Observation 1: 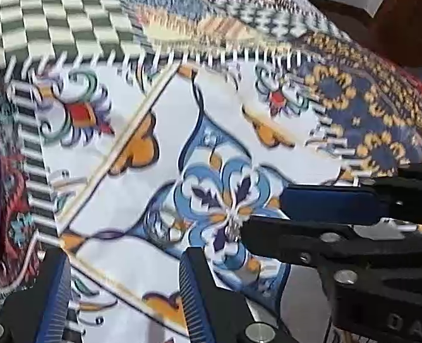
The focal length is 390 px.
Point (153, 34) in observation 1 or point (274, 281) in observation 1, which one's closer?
Point (274, 281) in observation 1.
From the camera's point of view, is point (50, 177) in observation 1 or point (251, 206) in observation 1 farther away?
Point (251, 206) in observation 1.
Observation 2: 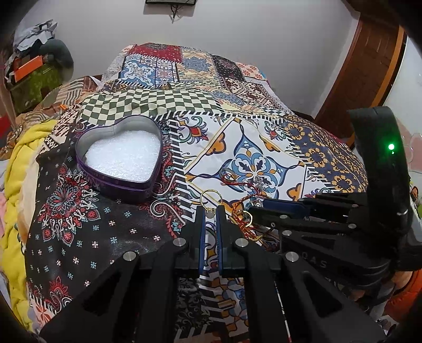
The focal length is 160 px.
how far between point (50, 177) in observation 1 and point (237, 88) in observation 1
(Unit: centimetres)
~13.0 cm.
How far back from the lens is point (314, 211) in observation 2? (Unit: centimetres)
~13.9 cm.
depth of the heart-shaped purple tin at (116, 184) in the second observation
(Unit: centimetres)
~12.4 cm.
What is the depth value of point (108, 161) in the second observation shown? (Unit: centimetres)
~13.9 cm.
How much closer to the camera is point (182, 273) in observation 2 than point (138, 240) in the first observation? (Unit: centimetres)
11.8 cm.
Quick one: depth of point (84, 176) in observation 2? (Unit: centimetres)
~13.8 cm.
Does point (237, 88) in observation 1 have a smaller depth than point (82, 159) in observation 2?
No.
